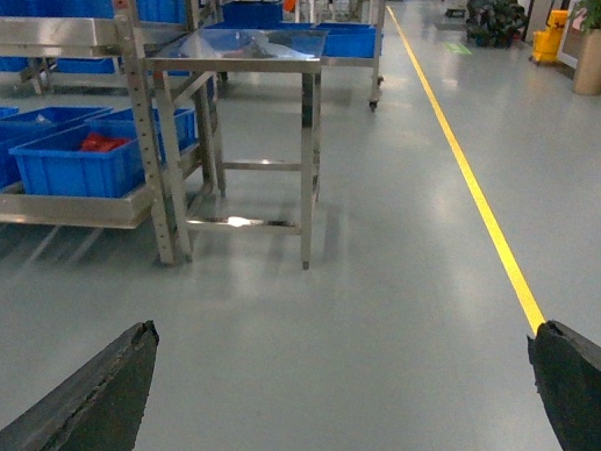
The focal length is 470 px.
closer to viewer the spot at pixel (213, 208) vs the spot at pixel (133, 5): The spot at pixel (133, 5)
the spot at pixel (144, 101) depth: 1.5 m
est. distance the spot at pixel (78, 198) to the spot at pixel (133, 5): 0.6 m
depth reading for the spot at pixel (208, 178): 2.3 m
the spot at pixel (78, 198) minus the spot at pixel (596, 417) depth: 1.4 m
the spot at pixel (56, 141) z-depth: 1.7 m
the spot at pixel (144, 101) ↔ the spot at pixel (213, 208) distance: 0.9 m
